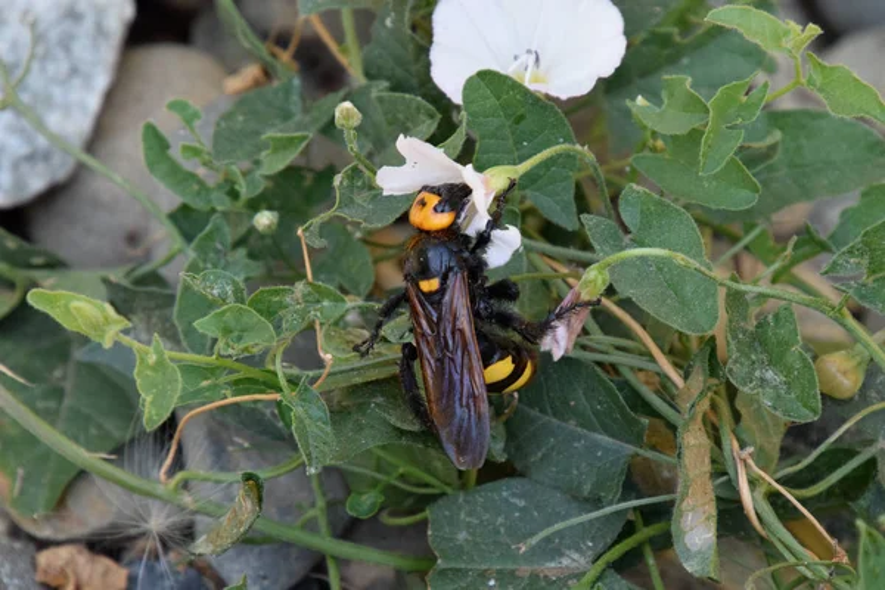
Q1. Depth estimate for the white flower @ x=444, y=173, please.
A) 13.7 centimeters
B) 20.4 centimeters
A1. B) 20.4 centimeters

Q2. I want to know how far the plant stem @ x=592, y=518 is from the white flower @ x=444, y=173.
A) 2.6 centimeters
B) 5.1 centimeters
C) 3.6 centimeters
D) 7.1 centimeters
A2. B) 5.1 centimeters

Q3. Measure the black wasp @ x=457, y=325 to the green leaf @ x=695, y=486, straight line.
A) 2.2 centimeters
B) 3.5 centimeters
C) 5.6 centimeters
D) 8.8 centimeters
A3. B) 3.5 centimeters

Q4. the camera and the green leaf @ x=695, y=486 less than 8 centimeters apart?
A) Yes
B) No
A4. B) No

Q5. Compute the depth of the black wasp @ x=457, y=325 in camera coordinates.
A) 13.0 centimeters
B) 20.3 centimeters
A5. B) 20.3 centimeters

